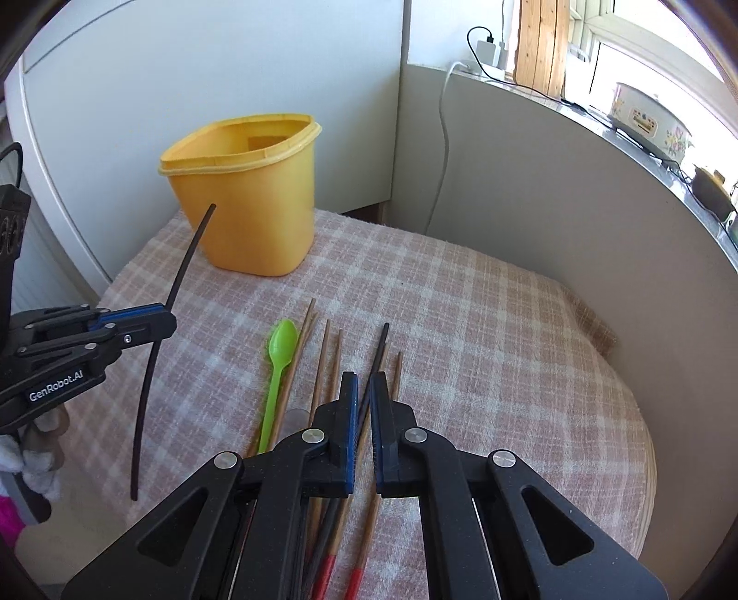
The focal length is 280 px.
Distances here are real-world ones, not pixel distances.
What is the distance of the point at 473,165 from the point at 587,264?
0.21m

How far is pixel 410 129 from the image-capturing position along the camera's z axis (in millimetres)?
441

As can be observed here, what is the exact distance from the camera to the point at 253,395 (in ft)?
0.68

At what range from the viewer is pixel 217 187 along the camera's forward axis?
7.28 inches

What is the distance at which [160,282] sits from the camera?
0.27 metres

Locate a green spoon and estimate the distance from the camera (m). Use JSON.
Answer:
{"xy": [279, 356], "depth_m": 0.217}

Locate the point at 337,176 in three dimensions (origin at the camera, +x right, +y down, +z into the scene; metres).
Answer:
(-0.051, -0.250, 0.502)

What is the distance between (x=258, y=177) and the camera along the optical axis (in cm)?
18.1

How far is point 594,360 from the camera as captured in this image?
0.731ft

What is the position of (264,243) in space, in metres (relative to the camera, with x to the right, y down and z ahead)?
(-0.089, -0.056, 0.240)

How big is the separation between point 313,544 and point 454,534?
156 mm

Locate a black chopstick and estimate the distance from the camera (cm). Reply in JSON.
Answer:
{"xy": [376, 356], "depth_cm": 22.9}

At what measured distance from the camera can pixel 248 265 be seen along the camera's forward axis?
0.880ft

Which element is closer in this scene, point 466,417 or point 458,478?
point 458,478

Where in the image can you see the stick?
(157,346)

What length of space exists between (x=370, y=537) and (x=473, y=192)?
1.442 ft

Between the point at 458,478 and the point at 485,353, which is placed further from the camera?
the point at 485,353

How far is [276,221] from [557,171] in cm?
31.5

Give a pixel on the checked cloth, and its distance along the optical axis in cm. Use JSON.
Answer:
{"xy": [485, 346], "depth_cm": 23.8}

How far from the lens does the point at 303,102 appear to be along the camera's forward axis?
1.176 ft

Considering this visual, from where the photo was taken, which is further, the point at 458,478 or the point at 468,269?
the point at 468,269
